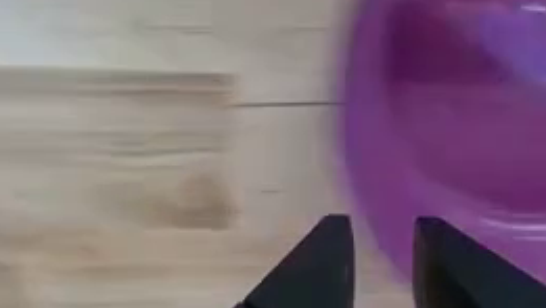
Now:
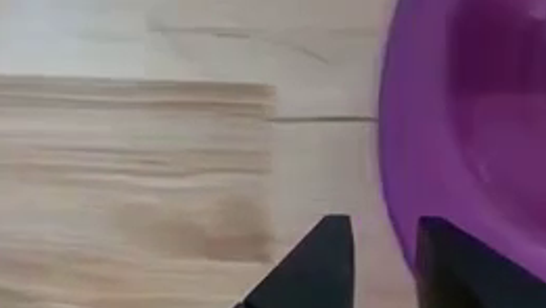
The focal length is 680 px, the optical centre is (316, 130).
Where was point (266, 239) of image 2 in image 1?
[230, 210]
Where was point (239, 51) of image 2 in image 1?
[205, 47]
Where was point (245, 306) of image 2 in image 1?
on the gripper
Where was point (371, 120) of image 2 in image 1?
[317, 104]
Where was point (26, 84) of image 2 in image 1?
[12, 76]
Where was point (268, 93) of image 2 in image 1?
[228, 82]
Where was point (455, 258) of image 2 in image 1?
on the gripper
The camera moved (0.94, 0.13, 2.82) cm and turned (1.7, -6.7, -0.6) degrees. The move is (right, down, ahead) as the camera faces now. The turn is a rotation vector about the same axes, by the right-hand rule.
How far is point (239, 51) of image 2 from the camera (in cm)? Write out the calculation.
Same point in image 1: (205, 47)
Lens distortion: small
With the camera's turn undone = (205, 47) rotated by (-1.7, 6.7, 0.6) degrees = (286, 68)
Shift in x = 286 − 239 = 47 px
Pixels from centre = 286 − 316 = -30 px
Depth = (focal length × move right − pixels from centre × move ahead) / shift = (680 × 0.94 − (-30) × 2.82) / 47 = (639.2 − (-84.6)) / 47 = 723.8 / 47 = 15.4 cm
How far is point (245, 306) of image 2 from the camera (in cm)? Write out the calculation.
Same point in image 1: it moves with the camera, so can't triangulate
Estimated depth ≈ 7.2 cm
